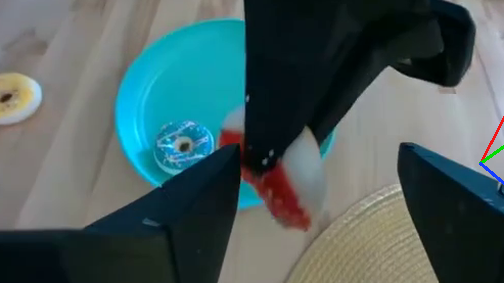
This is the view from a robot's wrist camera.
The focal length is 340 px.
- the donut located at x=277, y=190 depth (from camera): 0.10m.
